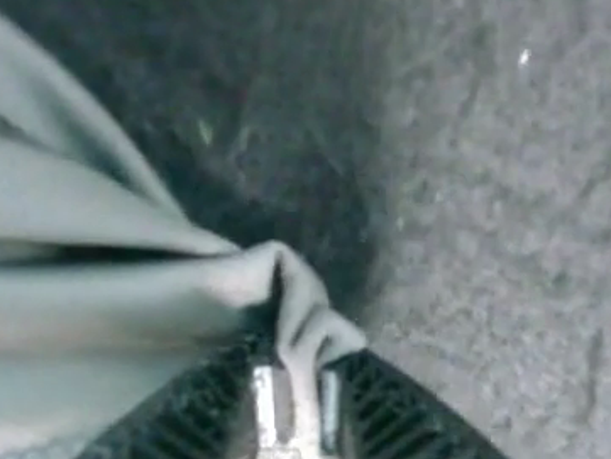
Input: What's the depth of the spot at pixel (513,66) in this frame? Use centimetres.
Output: It's 11.3 centimetres away.
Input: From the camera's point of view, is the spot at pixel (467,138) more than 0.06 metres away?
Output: Yes
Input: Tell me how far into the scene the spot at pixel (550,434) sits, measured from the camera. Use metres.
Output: I'd say 0.140 metres.
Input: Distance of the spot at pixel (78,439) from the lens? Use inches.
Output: That's 5.4 inches.
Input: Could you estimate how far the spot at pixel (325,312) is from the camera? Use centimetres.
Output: Around 12.8 centimetres.
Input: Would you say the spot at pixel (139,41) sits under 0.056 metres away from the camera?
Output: No
